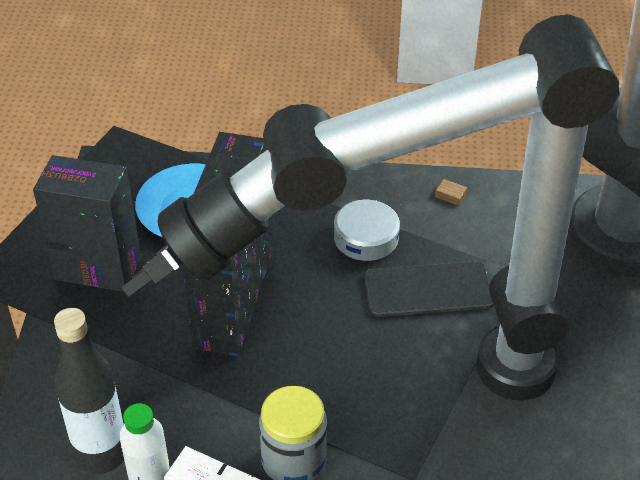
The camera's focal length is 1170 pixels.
From where the picture was taken, the block at pixel (451, 192) is about 1.58m away.
Between the box at pixel (88, 222) and the jar at pixel (293, 434), the distance is 0.38m.
The camera sees the jar at pixel (293, 434) at a depth of 1.21m.
